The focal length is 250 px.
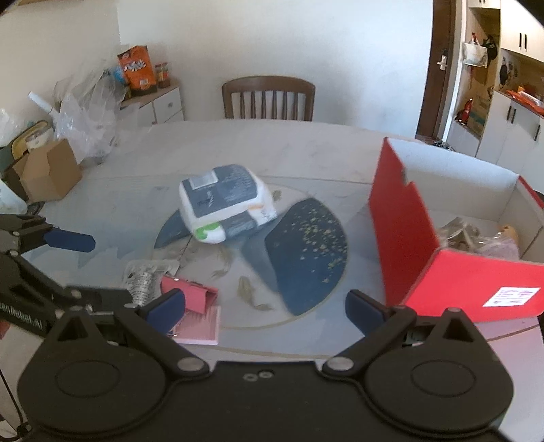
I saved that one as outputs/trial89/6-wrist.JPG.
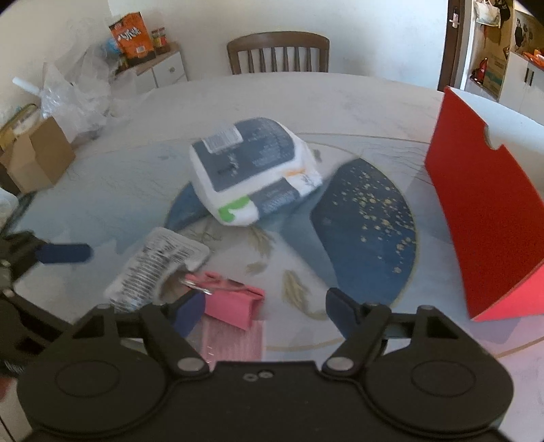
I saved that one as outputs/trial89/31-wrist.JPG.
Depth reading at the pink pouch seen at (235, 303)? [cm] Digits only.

15.8

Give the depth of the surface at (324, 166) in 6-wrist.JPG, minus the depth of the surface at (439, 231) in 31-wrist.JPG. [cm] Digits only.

24.4

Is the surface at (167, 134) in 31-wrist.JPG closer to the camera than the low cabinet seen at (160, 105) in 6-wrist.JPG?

yes

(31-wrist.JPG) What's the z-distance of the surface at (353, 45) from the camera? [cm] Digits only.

87.3

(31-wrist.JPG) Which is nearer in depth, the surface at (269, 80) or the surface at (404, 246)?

surface at (404, 246)

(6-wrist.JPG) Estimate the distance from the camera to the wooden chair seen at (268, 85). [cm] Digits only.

108.2

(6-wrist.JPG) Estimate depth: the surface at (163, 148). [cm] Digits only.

53.1

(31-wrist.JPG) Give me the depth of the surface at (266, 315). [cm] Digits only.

17.8

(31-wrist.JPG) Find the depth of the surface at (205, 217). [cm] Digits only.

24.3

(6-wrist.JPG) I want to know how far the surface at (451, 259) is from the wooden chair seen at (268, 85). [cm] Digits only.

119.4

